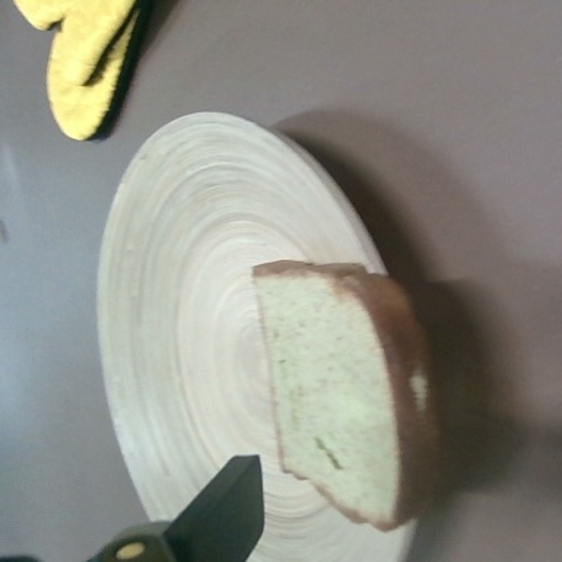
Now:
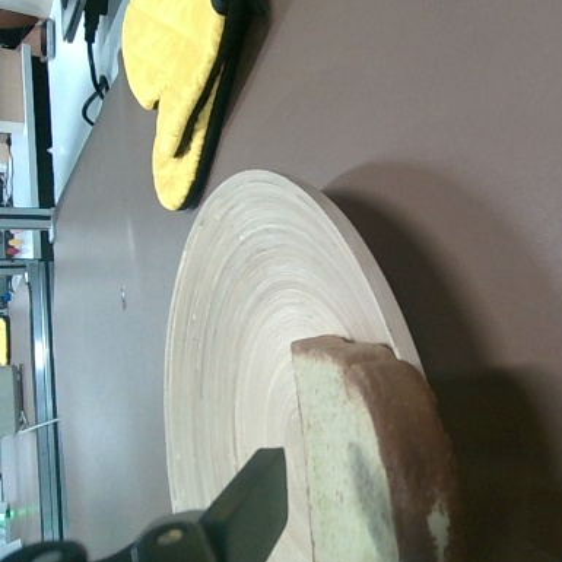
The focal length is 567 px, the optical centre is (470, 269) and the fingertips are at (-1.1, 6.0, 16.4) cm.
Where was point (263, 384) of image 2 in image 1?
[209, 308]
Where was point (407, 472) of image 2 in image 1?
[398, 349]
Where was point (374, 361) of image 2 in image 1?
[359, 274]
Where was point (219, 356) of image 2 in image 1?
[159, 284]
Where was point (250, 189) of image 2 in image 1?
[204, 129]
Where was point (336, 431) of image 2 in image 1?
[320, 331]
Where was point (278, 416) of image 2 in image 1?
[226, 335]
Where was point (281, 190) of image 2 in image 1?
[242, 132]
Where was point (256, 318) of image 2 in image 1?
[201, 248]
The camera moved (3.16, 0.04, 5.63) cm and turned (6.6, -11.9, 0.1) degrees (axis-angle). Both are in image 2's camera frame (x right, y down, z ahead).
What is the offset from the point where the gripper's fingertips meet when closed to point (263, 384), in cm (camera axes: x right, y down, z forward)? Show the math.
Match in image 1: (209, 308)
Lens distortion: small
Without the rotation = (209, 308) rotated by (-6.6, 11.9, -0.1) degrees = (339, 370)
Shift in x = 339 - 263 = 76 px
Pixels from centre = 339 - 470 = -131 px
Depth = (focal length * move right - pixels from centre * move ahead) / shift = (567 * 3.16 - (-131) * 5.63) / 76 = (1791.72 - (-737.53)) / 76 = 2529.25 / 76 = 33.3 cm
Right of the camera: about -12.3 cm
Down from the camera: about 6.8 cm
Offset = (right, down, depth) - fingertips = (-12.3, 6.8, 33.3) - (-1.1, 6.0, 16.4) = (-11.2, 0.8, 16.9) cm
Between the fingers? no
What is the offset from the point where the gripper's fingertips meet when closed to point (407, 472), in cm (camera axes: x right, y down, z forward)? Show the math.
Match in image 1: (398, 349)
Lens distortion: small
Without the rotation = (398, 349) rotated by (-6.6, 11.9, -0.1) degrees = (516, 417)
Shift in x = 516 - 407 = 109 px
Pixels from centre = 516 - 470 = 46 px
Depth = (focal length * move right - pixels from centre * move ahead) / shift = (567 * 3.16 - 46 * 5.63) / 109 = (1791.72 - 258.98) / 109 = 1532.74 / 109 = 14.1 cm
Right of the camera = (x - centre x) * depth / focal length = (407 - 470) * 14.1 / 567 = -1.6 cm
Down from the camera = (y - centre y) * depth / focal length = (472 - 269) * 14.1 / 567 = 5.0 cm
Offset = (right, down, depth) - fingertips = (-1.6, 5.0, 14.1) - (-1.1, 6.0, 16.4) = (-0.5, -1.0, -2.3) cm
Between the fingers? maybe
